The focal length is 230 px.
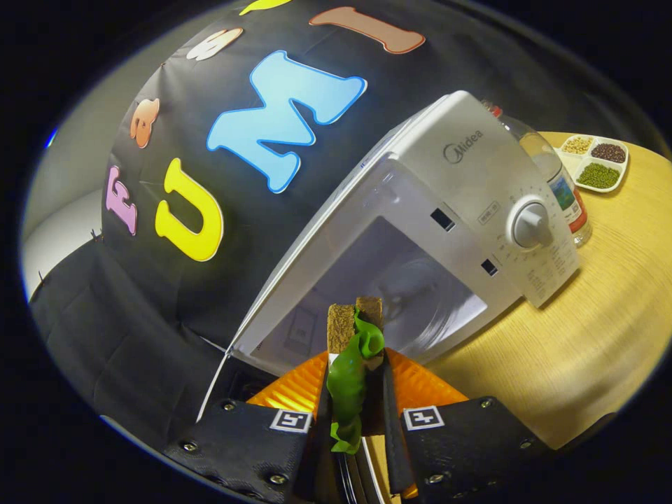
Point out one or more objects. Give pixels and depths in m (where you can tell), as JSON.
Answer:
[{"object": "round knob", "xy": [529, 224], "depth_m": 0.116}, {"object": "wooden table", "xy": [603, 315]}, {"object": "sandwich", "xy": [353, 350]}, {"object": "white microwave", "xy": [463, 182], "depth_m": 0.110}, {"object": "clear bottle", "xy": [558, 178]}]

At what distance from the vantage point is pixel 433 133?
97 millimetres

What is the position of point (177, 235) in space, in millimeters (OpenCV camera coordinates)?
(-534, -69, 634)

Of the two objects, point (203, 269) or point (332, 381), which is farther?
point (203, 269)

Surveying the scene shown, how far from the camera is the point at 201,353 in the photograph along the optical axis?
79.3cm

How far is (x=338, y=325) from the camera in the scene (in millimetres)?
124

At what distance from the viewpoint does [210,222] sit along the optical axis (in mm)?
590

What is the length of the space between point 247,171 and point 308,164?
159 millimetres

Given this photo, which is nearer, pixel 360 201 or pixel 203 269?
pixel 360 201

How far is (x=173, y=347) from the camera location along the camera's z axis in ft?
2.366

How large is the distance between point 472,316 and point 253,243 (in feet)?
1.822

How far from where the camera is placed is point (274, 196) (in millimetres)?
525

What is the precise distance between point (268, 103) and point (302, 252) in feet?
1.570

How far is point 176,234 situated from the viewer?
0.633 meters

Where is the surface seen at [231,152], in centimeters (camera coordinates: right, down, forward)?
(-26.5, -28.4, 47.8)

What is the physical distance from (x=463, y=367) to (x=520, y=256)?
173mm

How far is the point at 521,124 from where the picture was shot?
0.305 meters
